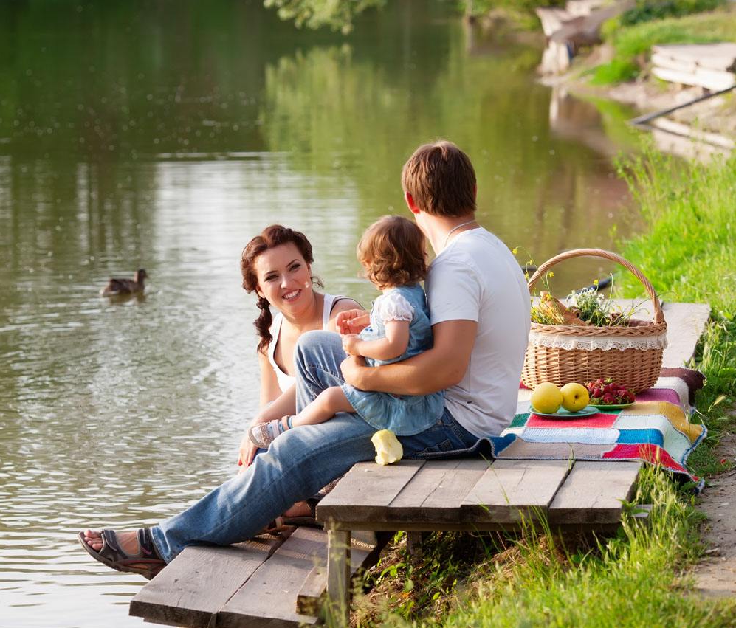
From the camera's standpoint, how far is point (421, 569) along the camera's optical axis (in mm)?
7403

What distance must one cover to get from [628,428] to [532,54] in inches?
1854

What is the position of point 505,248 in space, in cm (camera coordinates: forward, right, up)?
(719, 48, 23)

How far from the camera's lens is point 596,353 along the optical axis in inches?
346

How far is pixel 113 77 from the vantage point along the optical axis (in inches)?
1743

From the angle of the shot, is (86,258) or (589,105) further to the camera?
(589,105)

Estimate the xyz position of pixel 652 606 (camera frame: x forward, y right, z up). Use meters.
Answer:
(5.58, 0.77, -0.79)

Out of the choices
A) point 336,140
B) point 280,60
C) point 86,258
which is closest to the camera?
point 86,258

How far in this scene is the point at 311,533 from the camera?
24.3 feet

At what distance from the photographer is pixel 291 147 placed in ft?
93.2

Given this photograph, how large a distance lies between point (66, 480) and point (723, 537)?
4492 millimetres

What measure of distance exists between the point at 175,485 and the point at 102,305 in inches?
246

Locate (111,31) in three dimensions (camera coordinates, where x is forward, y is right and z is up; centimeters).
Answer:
(6434, -802, 883)

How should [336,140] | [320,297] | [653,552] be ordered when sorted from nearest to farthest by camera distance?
[653,552] < [320,297] < [336,140]

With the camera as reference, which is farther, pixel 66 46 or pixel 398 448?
pixel 66 46

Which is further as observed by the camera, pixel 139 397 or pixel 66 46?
pixel 66 46

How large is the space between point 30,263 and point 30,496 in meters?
8.56

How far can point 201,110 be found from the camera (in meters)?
35.8

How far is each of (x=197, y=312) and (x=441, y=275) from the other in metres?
8.90

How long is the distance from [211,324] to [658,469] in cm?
822

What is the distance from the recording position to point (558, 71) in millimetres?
45034

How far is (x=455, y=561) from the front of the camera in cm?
738

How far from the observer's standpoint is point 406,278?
22.4 ft
